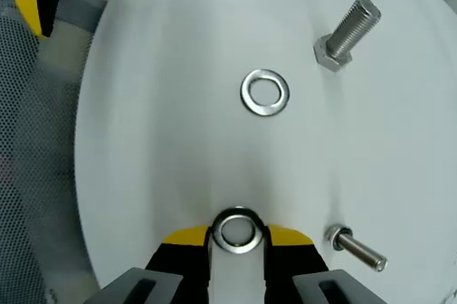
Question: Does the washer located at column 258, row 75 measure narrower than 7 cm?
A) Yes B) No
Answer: A)

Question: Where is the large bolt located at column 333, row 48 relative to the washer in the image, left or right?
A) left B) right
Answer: B)

